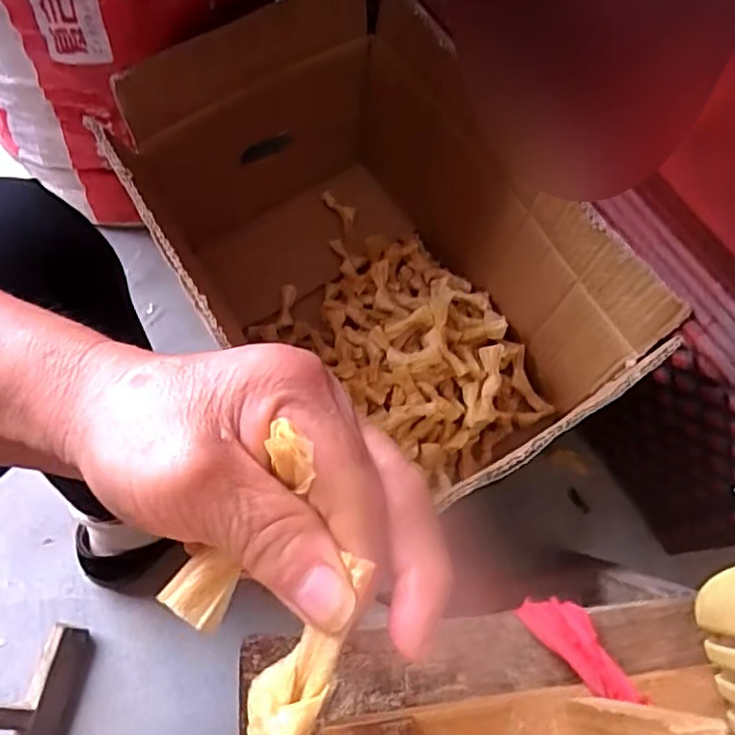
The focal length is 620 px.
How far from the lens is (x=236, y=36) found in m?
0.56

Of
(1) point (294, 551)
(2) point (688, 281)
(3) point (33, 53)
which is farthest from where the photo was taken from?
(3) point (33, 53)

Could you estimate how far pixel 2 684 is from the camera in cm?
59.2

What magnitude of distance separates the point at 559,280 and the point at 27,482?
0.59 m

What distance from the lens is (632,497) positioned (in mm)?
701

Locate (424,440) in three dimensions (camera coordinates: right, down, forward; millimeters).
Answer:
(57, 74, 628)

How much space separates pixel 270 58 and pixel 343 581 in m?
0.57

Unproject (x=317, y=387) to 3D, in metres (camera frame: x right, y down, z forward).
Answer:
(-0.014, 0.006, 0.178)

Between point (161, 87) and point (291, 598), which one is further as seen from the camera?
point (161, 87)

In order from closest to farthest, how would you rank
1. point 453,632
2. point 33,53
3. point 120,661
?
1. point 453,632
2. point 33,53
3. point 120,661

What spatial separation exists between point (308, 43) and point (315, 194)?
21.6cm

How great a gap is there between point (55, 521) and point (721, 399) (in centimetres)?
64.8

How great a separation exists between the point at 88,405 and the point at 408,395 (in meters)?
0.46

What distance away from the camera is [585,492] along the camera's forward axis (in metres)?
0.70

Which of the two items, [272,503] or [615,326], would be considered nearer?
[272,503]

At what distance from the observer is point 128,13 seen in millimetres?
523

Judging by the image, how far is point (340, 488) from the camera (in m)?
0.17

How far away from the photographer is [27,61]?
1.786 feet

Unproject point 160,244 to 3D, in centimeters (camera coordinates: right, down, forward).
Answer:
(-16.0, -9.5, 47.8)

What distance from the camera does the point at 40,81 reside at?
0.57 m

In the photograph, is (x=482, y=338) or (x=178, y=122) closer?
(x=178, y=122)

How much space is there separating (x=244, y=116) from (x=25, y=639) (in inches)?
22.87

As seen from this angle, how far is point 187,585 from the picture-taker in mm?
179
